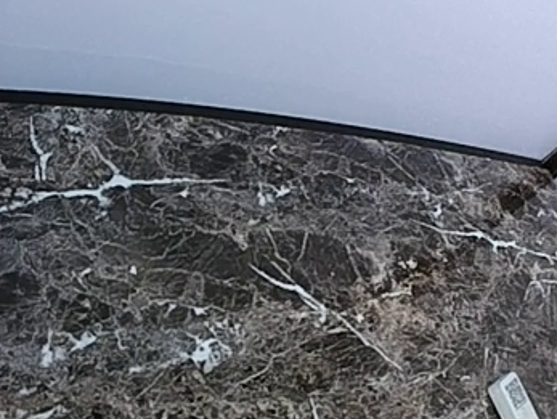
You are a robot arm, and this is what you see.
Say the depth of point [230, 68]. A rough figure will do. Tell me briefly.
That's 54cm.
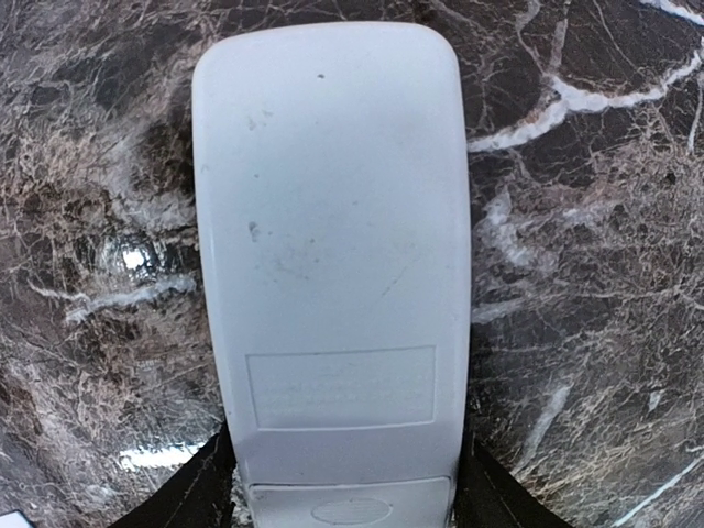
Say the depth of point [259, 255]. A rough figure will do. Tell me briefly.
That's 7cm.
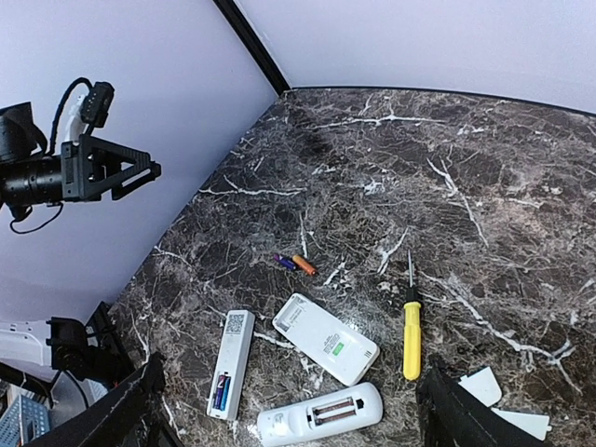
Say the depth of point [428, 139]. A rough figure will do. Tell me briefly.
That's 45cm.
